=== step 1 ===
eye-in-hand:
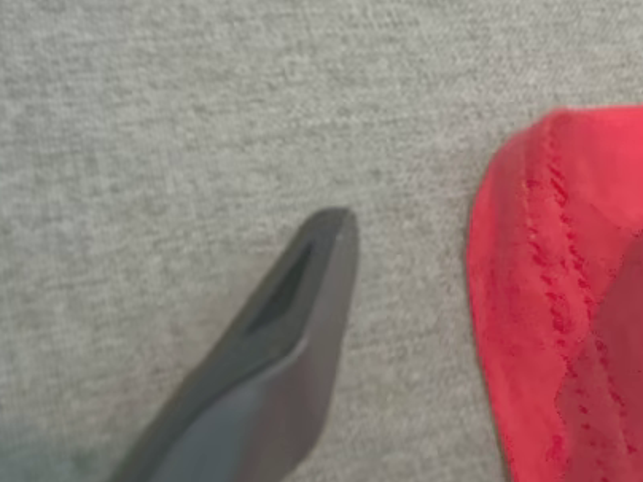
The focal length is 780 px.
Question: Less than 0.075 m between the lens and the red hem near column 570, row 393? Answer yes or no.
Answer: No.

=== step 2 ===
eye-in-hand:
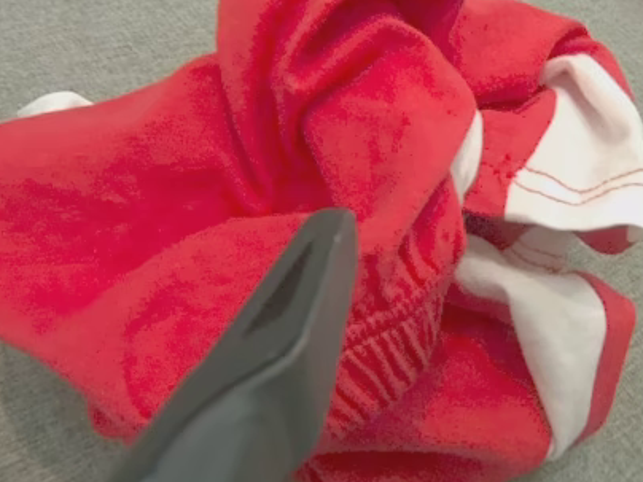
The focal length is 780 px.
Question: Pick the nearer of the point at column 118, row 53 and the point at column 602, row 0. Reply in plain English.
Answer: The point at column 118, row 53 is closer to the camera.

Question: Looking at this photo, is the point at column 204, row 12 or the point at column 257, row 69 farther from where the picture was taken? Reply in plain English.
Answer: The point at column 204, row 12 lies farther out.

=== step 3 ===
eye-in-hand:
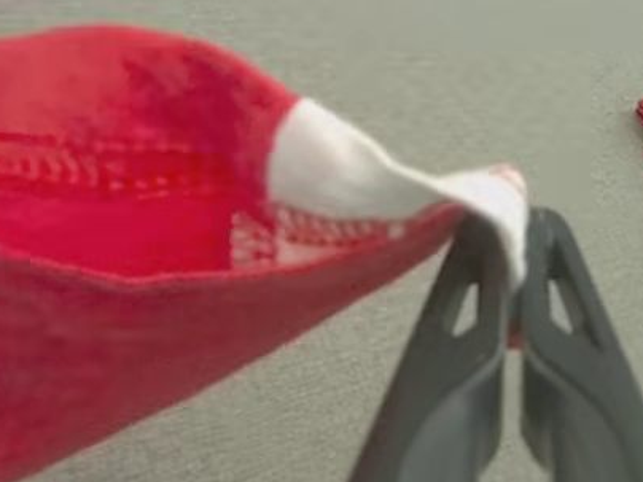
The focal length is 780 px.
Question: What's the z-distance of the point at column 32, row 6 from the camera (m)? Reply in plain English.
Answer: About 0.400 m from the camera.

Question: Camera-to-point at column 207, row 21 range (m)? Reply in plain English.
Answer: That's 0.428 m.

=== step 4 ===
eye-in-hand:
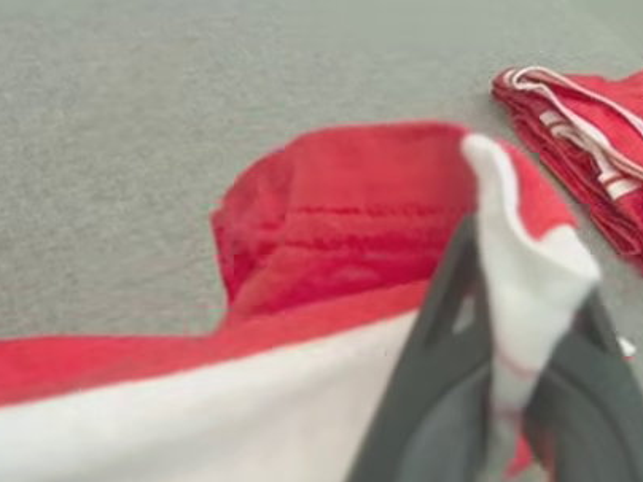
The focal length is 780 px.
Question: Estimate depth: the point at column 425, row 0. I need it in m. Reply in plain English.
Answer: Estimated at 0.524 m.

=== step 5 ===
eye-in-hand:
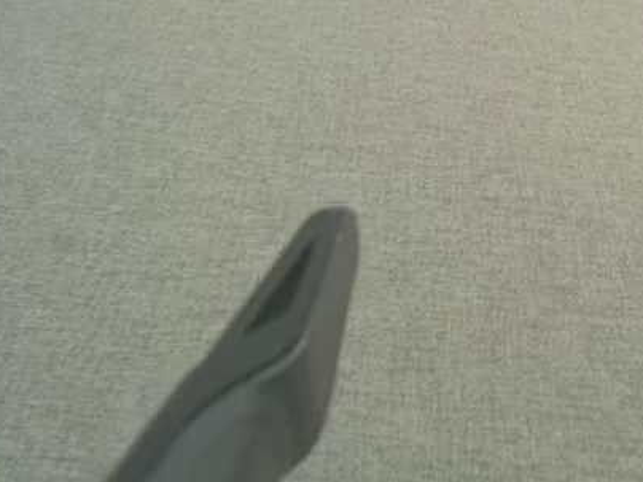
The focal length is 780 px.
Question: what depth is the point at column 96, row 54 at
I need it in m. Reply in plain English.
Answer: Approximately 0.332 m.

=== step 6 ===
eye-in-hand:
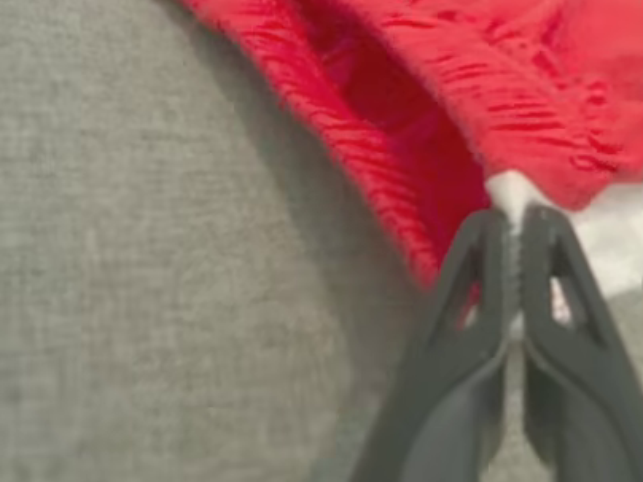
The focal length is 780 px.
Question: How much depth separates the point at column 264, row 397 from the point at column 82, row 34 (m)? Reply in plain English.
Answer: 0.042 m farther.

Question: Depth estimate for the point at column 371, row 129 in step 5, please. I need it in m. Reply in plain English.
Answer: The camera is 0.289 m from the point at column 371, row 129 in step 5.

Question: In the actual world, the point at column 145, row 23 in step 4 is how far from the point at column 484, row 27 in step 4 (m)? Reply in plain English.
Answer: I'd say 0.226 m.

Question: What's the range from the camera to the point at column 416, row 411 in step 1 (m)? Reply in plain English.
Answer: It's roughly 0.109 m from the lens.

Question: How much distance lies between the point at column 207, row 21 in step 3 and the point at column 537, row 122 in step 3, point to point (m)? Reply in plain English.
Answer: 0.198 m

